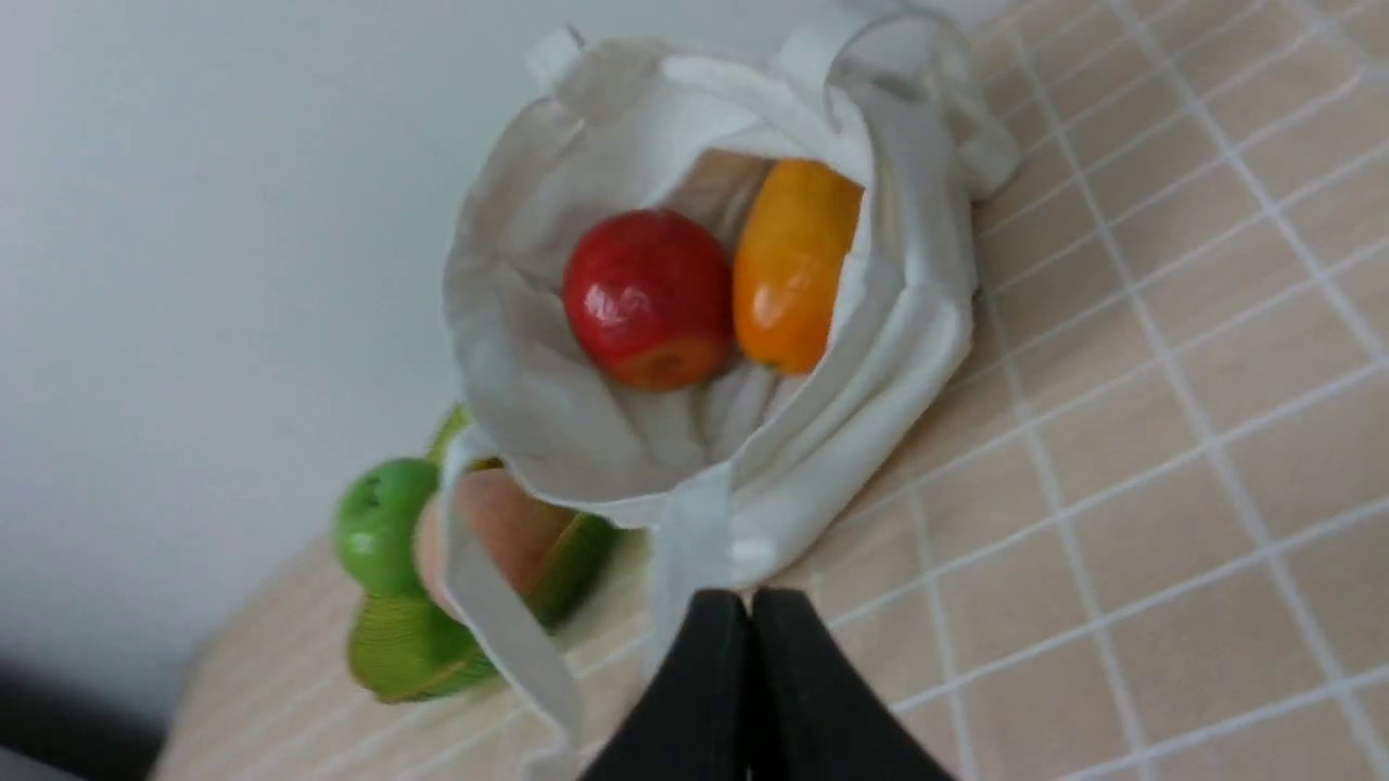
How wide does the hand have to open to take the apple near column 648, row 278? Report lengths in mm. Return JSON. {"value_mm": 75}
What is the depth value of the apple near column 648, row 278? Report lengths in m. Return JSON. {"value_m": 0.425}
